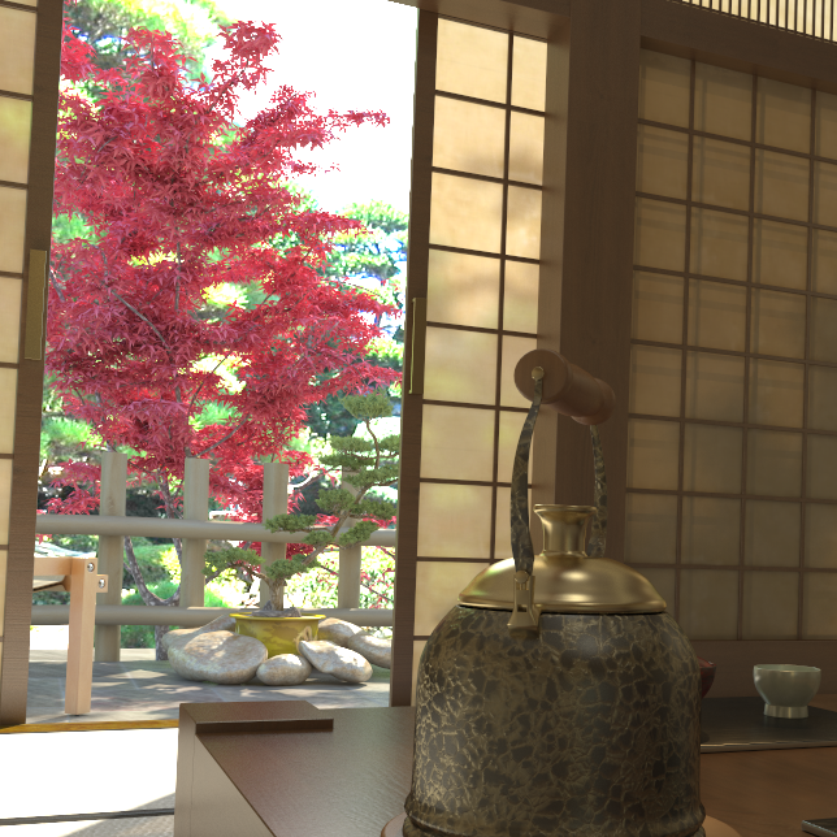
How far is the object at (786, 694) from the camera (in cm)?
127.6
